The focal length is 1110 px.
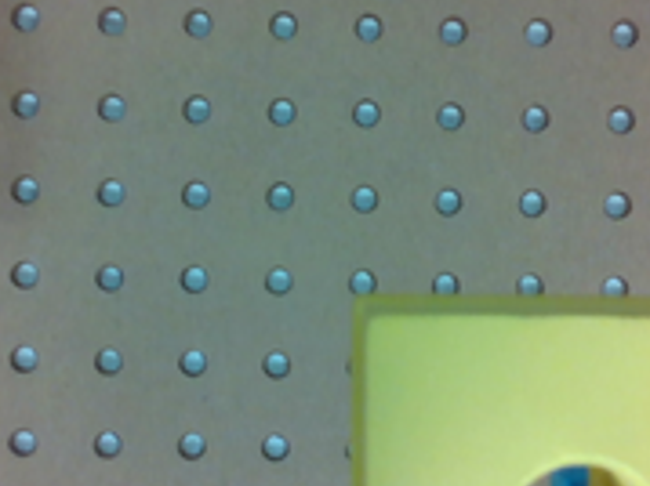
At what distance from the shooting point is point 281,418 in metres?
0.336

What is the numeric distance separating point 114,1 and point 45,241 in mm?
74

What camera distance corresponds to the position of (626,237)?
0.338 m

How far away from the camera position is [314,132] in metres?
0.332

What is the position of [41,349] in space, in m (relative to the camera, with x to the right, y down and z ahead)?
(-0.085, 0.032, 0.332)

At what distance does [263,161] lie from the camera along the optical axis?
1.090 ft

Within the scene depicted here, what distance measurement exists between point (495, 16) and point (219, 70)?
0.084 meters

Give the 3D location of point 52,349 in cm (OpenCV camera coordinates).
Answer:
(-8.2, 3.2, 33.2)

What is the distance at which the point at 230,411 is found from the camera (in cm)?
33.5

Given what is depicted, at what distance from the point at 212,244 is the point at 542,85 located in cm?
11.0

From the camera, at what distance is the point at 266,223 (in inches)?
13.11

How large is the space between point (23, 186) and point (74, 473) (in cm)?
8.8

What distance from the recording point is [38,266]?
33.1cm

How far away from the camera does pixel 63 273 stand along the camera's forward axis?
33.1cm

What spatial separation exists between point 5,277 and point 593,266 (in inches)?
6.94

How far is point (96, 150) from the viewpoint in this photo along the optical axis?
33.0 centimetres

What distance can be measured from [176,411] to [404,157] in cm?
10.3

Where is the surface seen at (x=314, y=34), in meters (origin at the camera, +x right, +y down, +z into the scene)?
(-0.003, -0.062, 0.331)
